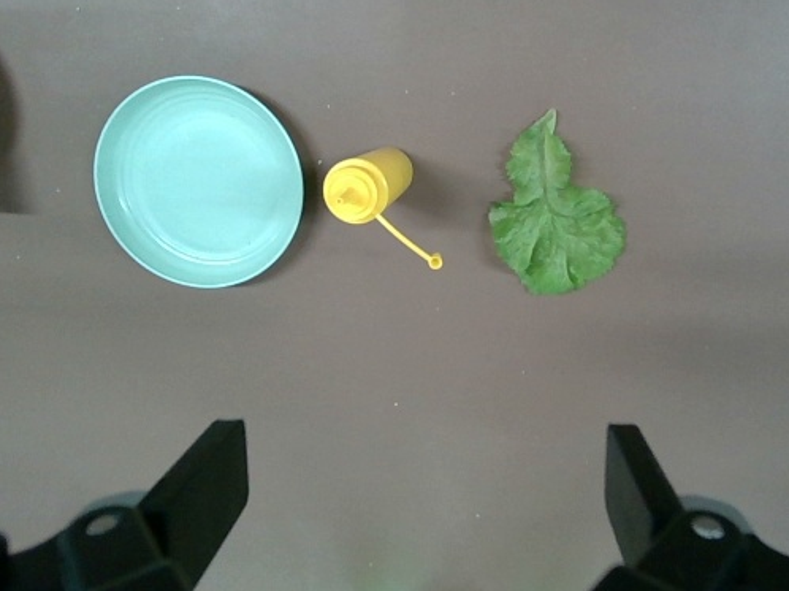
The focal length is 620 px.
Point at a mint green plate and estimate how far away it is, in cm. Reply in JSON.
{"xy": [200, 181], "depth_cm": 58.4}
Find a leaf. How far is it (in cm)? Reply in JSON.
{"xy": [558, 232], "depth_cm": 57.2}
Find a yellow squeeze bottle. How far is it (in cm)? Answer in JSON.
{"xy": [368, 181], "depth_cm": 43.1}
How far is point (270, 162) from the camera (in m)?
0.575
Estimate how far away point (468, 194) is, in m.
0.582
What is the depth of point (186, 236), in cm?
59.5
